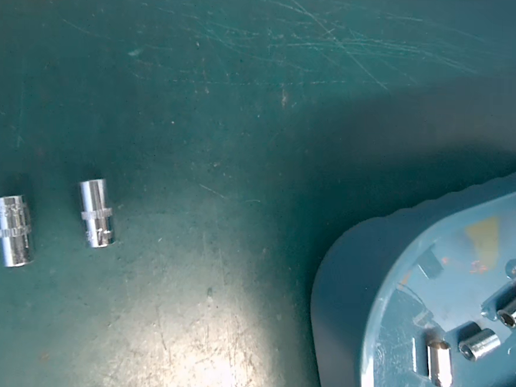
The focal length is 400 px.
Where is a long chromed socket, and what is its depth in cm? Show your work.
Location: (10, 209)
Opposite edges: (10, 196), (17, 266)
Size in pixels = √((17 − 10)² + (266 − 196)²) = 70 px
Physical size ≈ 2.5 cm
Depth = focal length × physical size ÷ size in pixels = 400 × 2.5 ÷ 70 = 14.3 cm
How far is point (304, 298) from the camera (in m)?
0.195
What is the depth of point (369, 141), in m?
0.201
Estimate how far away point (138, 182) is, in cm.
16.9
